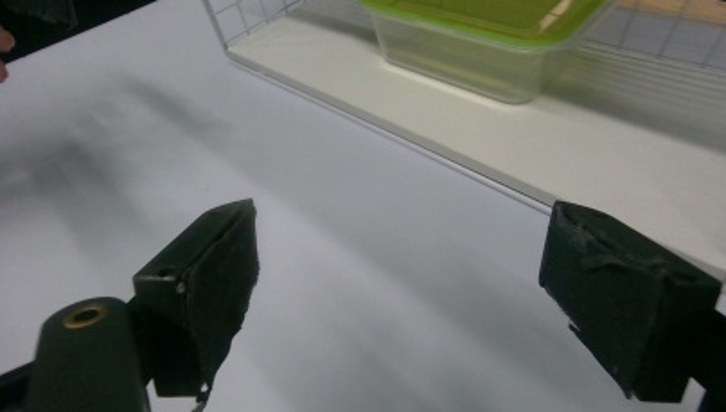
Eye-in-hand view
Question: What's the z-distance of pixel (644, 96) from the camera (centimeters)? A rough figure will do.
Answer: Roughly 25 centimetres from the viewpoint.

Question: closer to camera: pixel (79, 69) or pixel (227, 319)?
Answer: Pixel (227, 319) is nearer.

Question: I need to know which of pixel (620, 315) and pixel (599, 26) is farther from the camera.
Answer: Probably pixel (599, 26).

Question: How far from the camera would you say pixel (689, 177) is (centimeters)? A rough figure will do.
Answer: Roughly 20 centimetres from the viewpoint.

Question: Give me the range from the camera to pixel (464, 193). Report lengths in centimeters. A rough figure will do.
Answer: About 23 centimetres from the camera.

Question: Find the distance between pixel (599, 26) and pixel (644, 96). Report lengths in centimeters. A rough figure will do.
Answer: Around 9 centimetres.

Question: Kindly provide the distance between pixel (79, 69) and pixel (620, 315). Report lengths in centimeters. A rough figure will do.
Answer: It's about 51 centimetres.

